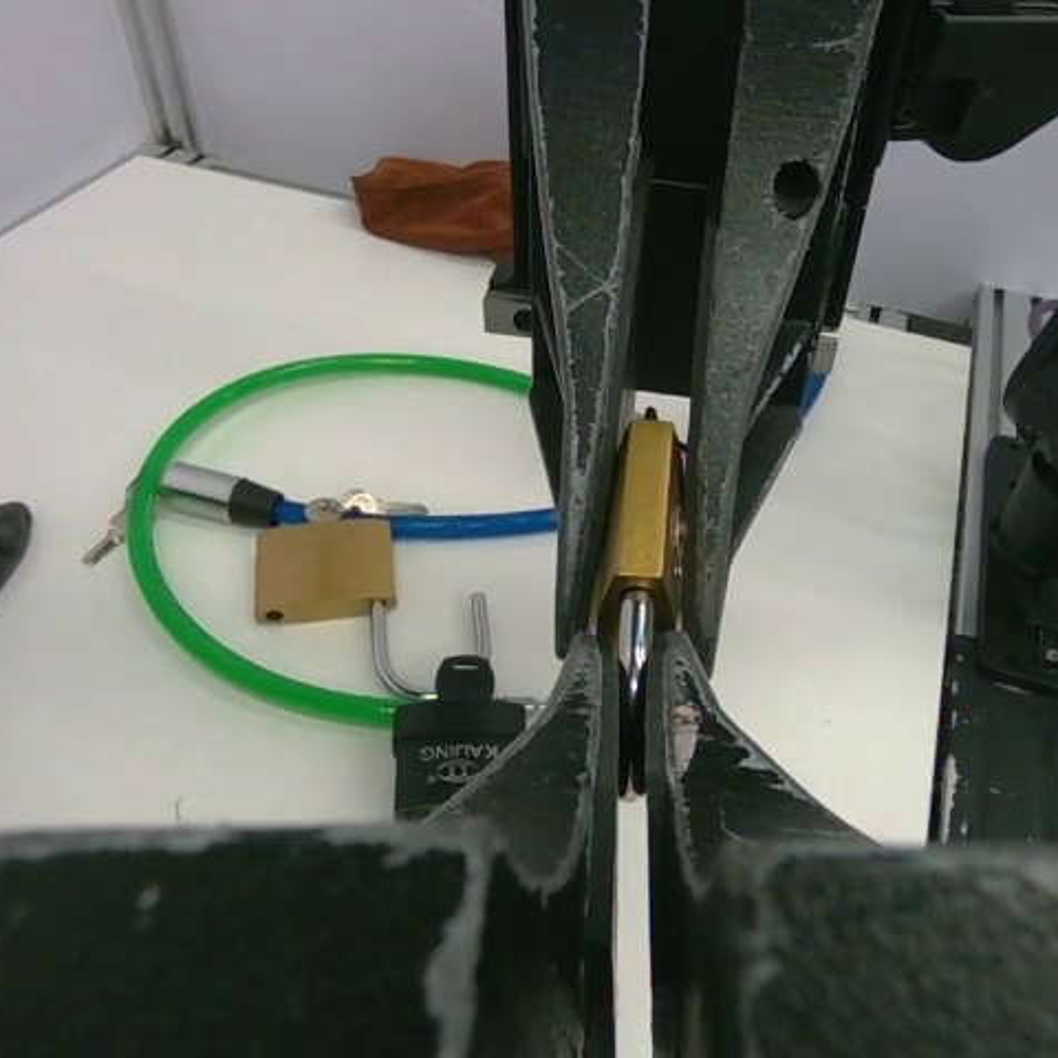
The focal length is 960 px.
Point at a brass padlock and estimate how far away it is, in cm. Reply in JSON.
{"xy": [322, 560], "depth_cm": 47.7}
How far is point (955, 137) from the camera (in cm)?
25.7
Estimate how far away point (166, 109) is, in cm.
84.4
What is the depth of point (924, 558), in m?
0.544
